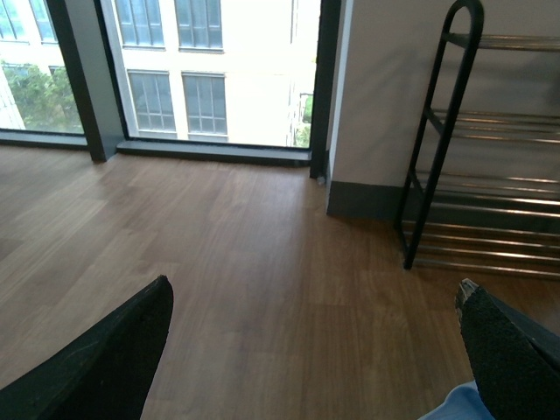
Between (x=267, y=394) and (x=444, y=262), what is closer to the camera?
(x=267, y=394)

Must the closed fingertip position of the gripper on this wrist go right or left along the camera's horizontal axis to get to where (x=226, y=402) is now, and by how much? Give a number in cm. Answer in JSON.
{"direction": "left", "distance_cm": 9.6}

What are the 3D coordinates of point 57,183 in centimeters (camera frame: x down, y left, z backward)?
(-11.2, 78.6, -122.4)

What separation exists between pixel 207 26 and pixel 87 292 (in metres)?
1.071

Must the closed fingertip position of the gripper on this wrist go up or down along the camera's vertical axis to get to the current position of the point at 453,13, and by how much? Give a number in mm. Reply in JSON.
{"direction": "up", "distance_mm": 409}

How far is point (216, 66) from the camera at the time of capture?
4.616 feet

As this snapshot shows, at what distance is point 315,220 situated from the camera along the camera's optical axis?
1.023m

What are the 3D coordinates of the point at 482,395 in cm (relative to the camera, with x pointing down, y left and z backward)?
(4.6, -5.2, -8.8)

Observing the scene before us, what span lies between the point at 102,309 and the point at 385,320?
1.929ft

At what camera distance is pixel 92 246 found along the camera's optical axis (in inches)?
35.93

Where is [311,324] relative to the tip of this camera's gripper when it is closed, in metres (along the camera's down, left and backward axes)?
(0.198, -0.054, -0.598)

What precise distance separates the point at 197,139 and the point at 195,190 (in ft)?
1.499

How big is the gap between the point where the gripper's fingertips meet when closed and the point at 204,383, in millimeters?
575

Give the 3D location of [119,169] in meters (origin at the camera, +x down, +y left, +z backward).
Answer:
(-0.174, 0.613, -1.329)

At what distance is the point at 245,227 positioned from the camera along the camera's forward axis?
994mm

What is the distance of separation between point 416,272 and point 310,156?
2.391 feet

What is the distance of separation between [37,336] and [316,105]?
1.029 metres

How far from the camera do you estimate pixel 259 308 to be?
73.4cm

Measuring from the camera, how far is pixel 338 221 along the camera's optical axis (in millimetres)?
1017

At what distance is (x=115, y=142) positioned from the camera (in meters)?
1.488

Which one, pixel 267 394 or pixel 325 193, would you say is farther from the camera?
pixel 325 193

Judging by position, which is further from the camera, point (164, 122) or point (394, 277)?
point (164, 122)

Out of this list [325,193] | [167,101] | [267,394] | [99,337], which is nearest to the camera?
[99,337]

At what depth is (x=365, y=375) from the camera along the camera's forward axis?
60.7 centimetres

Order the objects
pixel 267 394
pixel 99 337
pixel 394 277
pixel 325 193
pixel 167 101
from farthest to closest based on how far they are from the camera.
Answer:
pixel 167 101, pixel 325 193, pixel 394 277, pixel 267 394, pixel 99 337

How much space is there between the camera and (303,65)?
4.410 feet

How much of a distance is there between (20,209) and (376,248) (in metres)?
1.071
